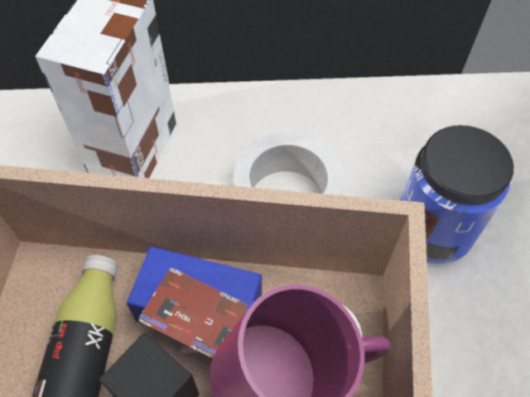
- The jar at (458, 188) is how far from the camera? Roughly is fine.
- 482 millimetres
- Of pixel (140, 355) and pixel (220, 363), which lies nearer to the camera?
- pixel (220, 363)
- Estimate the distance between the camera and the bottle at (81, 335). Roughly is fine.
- 488 millimetres
